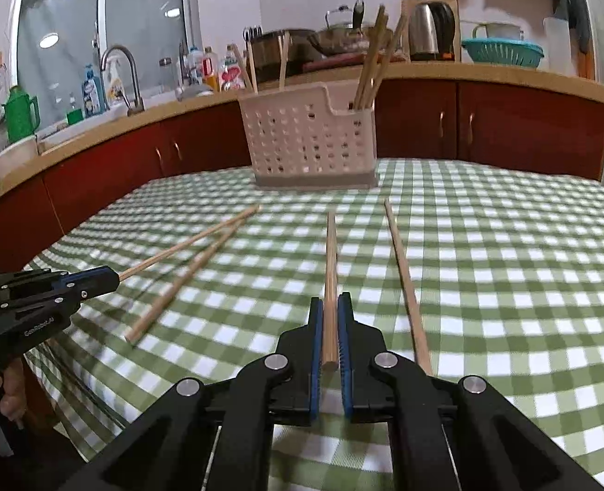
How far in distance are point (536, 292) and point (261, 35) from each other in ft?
3.87

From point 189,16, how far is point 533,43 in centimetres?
165.2

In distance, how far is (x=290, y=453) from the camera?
10.8 centimetres

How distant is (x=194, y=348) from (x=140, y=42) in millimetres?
1695

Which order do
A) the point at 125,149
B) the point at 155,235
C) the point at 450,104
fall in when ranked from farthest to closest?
the point at 125,149 → the point at 450,104 → the point at 155,235

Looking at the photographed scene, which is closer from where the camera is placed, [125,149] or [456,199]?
[456,199]

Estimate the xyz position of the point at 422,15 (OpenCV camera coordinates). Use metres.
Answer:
(0.339, -0.685, 0.585)

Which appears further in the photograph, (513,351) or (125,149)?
(125,149)

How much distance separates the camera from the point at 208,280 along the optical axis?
241mm

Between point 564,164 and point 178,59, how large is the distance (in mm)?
1638

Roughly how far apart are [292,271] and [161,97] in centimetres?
136.2

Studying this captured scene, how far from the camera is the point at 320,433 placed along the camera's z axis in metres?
0.12

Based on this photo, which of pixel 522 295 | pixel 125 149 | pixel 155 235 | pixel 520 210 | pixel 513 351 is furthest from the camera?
pixel 125 149

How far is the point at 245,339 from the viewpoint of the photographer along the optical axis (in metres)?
0.18

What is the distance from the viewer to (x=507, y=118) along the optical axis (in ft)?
1.46

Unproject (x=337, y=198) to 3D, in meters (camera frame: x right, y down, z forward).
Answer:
(0.044, -0.059, 0.354)

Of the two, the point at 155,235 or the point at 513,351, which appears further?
the point at 155,235

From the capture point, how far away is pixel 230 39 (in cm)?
128.2

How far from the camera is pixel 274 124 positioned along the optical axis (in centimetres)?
35.3

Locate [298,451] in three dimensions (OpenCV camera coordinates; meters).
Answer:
(-0.004, 0.096, 0.108)

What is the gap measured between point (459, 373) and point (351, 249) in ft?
0.48

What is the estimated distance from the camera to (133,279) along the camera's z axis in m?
0.26

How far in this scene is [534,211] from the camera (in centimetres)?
24.6
